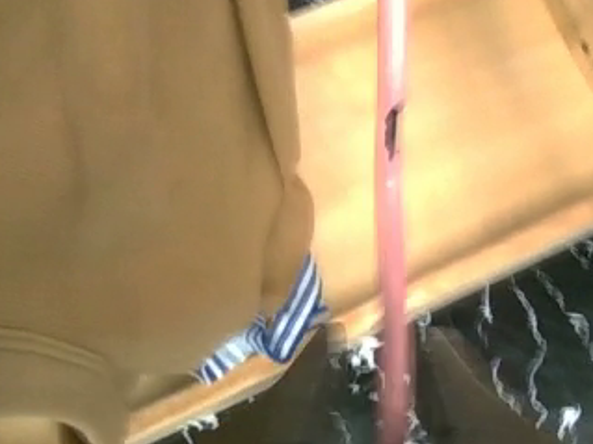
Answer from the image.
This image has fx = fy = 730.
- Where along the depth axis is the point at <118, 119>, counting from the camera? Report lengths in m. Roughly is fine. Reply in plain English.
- I'd say 0.25m.
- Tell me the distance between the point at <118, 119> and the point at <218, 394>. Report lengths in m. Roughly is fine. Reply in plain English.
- My estimate is 0.26m.
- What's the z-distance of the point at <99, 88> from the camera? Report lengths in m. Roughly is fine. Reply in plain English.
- Roughly 0.24m.
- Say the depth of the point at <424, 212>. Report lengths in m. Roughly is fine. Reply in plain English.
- Somewhere near 0.54m.
